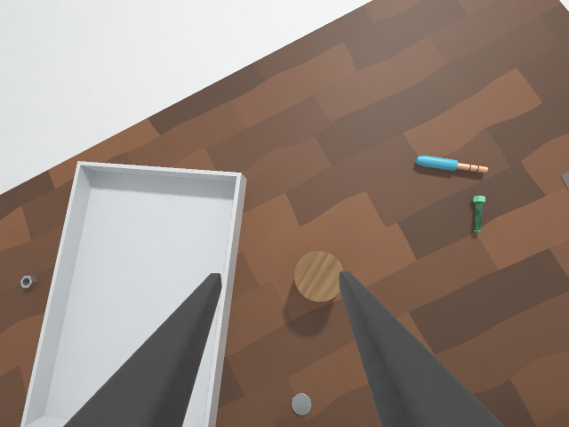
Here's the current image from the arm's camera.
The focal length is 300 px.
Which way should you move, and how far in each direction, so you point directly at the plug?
Shift 16.8 centimetres to the right and 4.2 centimetres up.
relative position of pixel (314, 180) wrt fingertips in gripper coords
3.7 centimetres to the right, 2.2 centimetres up and 16.8 centimetres forward to reach pixel (314, 180).
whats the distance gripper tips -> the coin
approx 18.8 centimetres
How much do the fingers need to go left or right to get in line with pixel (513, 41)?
25.2 centimetres to the right, more or less.
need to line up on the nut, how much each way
The move is 28.6 centimetres to the left and 9.0 centimetres down.
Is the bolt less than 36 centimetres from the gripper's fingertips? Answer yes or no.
Yes
